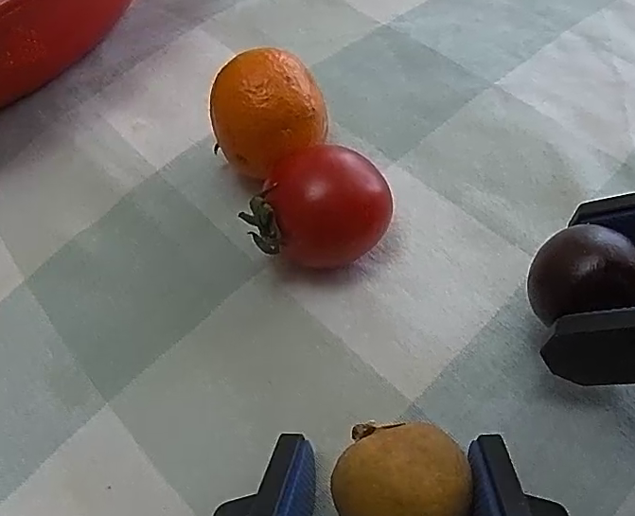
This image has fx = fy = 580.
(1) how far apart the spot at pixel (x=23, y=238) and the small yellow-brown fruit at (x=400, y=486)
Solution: Around 13.9 cm, point to point.
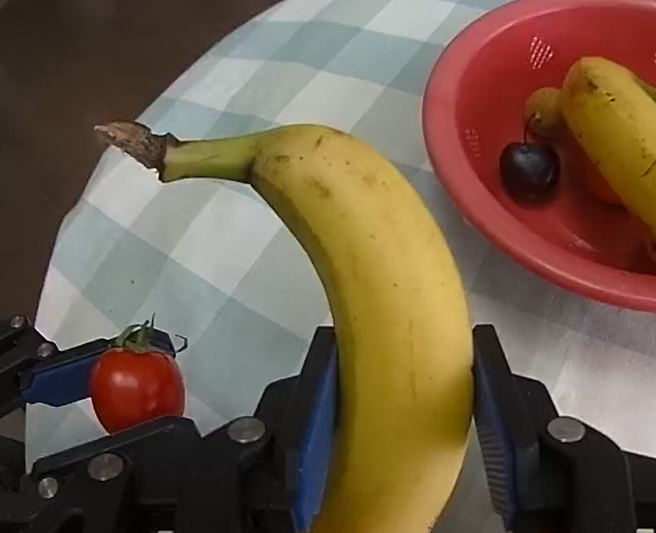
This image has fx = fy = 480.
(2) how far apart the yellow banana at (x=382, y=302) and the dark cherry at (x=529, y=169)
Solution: Around 14.0 cm, point to point.
